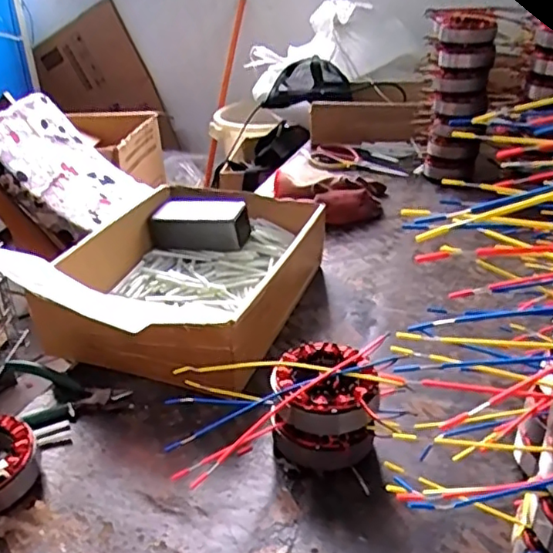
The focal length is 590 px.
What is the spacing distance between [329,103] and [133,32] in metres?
1.161

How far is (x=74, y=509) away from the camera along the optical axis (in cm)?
46.3

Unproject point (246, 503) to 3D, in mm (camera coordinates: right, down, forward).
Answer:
(-24, 181, 472)

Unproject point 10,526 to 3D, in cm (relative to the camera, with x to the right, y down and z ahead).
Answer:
(-20.7, 19.5, 44.8)

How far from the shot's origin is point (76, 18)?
212.0 cm

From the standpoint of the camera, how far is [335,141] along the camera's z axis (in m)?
1.245

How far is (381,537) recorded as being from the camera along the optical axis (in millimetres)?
444

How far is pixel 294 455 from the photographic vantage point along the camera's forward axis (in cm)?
51.0

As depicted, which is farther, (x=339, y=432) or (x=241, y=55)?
(x=241, y=55)

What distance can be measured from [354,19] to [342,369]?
49.18 inches

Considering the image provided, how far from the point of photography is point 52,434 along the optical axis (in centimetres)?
52.9

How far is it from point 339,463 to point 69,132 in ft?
3.812

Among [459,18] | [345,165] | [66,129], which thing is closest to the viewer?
[459,18]

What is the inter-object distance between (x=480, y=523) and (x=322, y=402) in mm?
147

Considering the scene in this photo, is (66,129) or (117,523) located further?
(66,129)

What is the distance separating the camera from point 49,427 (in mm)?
534

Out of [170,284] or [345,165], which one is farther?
[345,165]

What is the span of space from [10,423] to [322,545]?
27.6 cm

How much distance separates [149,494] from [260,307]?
202mm

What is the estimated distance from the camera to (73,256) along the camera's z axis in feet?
2.157

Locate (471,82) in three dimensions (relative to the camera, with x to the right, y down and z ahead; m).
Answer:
(0.316, -0.314, 0.993)

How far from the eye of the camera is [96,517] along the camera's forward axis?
456 mm

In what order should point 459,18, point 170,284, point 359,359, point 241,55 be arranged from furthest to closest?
point 241,55, point 459,18, point 170,284, point 359,359
